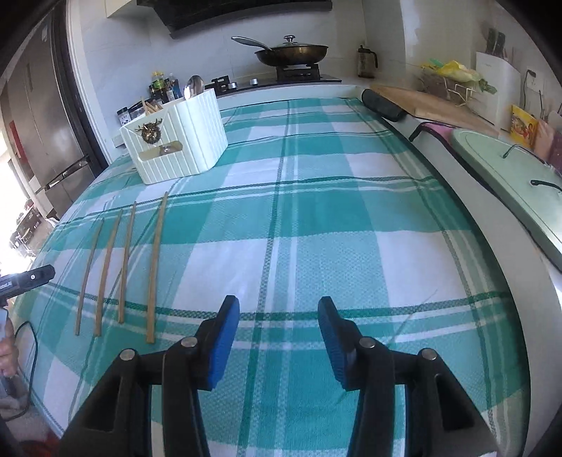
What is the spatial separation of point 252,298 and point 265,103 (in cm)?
66.6

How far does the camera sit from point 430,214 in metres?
0.188

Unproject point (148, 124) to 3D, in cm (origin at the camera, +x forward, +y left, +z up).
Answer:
(24.9, 19.5, 18.0)

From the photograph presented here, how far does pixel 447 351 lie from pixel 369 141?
0.338m

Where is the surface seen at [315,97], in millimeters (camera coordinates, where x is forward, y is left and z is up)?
(579, -125, 475)

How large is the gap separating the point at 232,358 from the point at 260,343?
2.3 centimetres

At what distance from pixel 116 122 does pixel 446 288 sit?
1.207 m

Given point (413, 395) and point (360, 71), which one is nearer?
point (413, 395)

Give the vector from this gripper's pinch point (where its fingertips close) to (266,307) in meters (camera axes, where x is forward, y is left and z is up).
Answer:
(0.027, 0.009, -0.011)

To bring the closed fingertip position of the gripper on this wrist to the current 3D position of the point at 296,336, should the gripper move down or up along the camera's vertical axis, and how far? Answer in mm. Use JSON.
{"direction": "down", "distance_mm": 27}

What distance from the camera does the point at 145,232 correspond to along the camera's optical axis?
240 mm

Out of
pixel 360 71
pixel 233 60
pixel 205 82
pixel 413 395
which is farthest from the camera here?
pixel 205 82

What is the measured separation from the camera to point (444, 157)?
0.189 m

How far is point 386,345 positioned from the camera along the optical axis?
0.394 feet

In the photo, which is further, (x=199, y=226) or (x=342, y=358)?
(x=199, y=226)

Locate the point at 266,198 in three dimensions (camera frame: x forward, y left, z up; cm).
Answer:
(24.7, 1.3, 5.2)

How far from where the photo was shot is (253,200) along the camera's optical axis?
0.248m

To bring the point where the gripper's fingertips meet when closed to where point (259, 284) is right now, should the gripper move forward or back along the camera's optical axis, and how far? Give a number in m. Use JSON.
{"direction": "forward", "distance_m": 0.042}

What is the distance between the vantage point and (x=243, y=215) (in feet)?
0.760

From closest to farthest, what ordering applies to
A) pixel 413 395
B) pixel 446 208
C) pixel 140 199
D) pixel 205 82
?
pixel 413 395
pixel 446 208
pixel 140 199
pixel 205 82

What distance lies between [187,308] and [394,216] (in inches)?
8.42

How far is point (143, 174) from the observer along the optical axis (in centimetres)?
32.2

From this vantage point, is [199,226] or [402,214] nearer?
[402,214]

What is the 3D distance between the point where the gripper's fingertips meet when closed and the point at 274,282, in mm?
42

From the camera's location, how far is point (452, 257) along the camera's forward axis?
150 millimetres

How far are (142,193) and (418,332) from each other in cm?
41.8

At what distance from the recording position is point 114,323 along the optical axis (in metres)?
0.155
